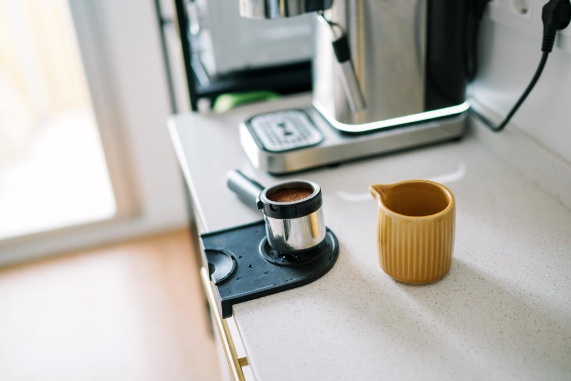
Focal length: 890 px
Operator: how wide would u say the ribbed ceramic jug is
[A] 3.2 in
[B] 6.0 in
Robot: A
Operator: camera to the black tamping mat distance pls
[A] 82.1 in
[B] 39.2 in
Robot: B
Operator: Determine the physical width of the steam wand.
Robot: 0.6 in
